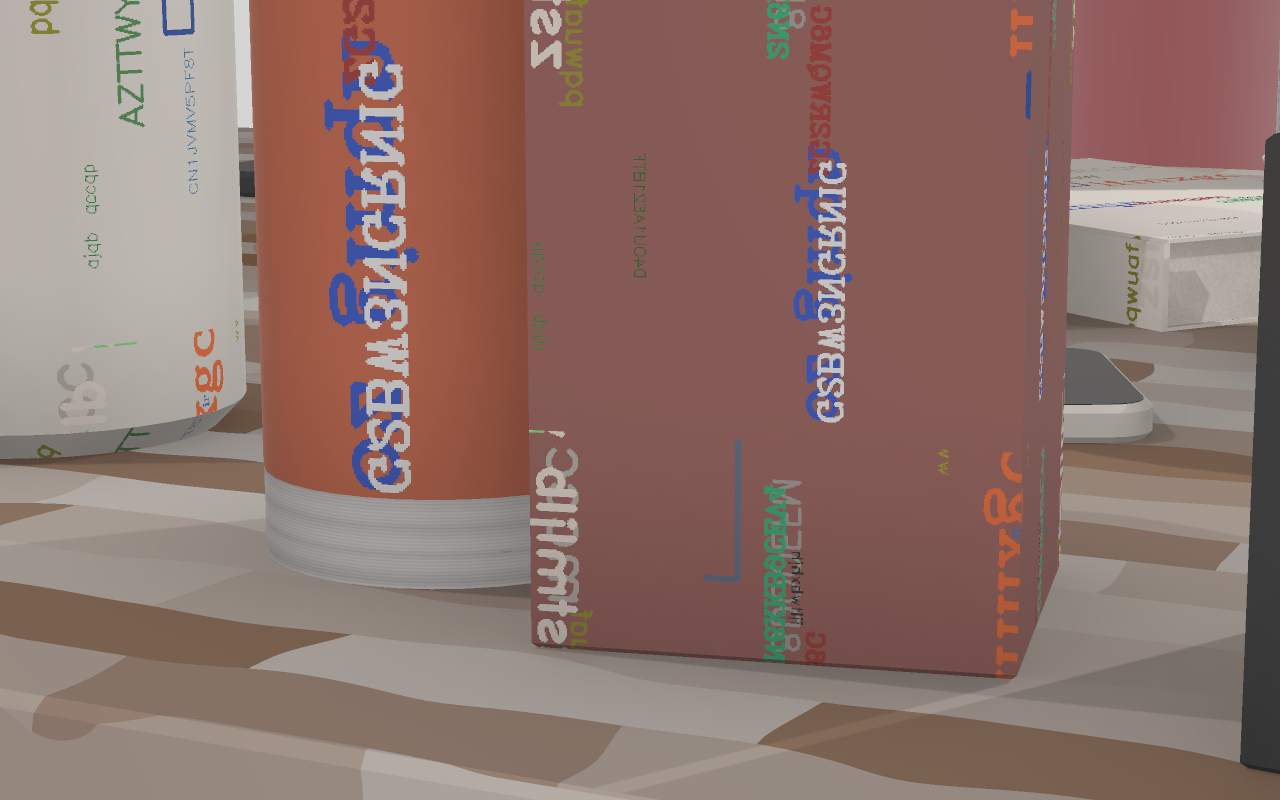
the depth at point x=962, y=730?
A: 0.35 m
B: 0.24 m
C: 0.16 m
Answer: A
Report the point-to-point distance between point x=427, y=158 and point x=752, y=555.
A: 0.09 m
B: 0.05 m
Answer: A
Please report the distance between the lens and point x=660, y=331.
A: 0.38 m
B: 0.62 m
C: 1.01 m
D: 0.23 m
Answer: A
